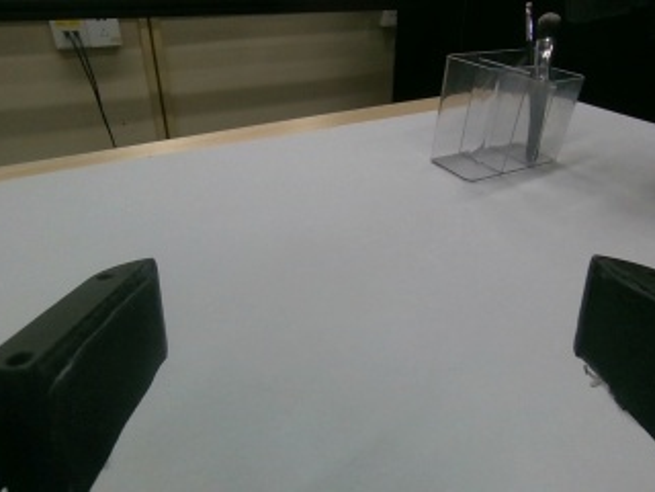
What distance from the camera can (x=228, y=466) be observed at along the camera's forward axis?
17.9 centimetres

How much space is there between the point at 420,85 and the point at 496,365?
4.300 feet

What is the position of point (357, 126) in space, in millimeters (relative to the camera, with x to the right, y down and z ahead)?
(35, -142, 528)

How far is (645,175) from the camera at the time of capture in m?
0.440

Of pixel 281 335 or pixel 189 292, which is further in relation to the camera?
pixel 189 292

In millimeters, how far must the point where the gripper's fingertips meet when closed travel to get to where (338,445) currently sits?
107

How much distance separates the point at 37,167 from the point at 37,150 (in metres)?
1.042

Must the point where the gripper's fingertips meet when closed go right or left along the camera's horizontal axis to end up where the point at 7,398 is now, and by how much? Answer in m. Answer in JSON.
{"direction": "left", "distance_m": 0.050}

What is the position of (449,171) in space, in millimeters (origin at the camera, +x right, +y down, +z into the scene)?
(117, -72, 428)

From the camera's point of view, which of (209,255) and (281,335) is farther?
(209,255)

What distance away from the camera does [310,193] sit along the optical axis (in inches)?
14.88

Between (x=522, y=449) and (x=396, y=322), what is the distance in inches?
3.50

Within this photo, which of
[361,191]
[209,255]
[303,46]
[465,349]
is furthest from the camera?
[303,46]

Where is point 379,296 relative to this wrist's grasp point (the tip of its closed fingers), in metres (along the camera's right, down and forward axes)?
(0.023, 0.023, 0.158)

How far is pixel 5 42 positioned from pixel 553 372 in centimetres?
145.5

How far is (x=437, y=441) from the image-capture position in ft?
0.629

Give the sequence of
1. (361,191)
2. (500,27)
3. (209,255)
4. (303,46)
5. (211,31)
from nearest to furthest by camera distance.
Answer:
(209,255) < (361,191) < (500,27) < (211,31) < (303,46)

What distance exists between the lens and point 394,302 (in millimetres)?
267

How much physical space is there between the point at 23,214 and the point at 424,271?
11.82 inches

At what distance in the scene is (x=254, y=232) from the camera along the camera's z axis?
0.326 metres

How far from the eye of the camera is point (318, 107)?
1790 millimetres

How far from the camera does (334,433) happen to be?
193 millimetres

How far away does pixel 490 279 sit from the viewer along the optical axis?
0.289 metres

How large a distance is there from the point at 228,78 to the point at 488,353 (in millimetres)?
1514

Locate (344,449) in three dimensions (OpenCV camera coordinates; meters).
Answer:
(0.007, 0.086, 0.187)

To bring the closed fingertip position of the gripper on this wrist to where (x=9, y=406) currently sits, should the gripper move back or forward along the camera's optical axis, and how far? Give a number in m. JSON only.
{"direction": "back", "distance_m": 0.058}
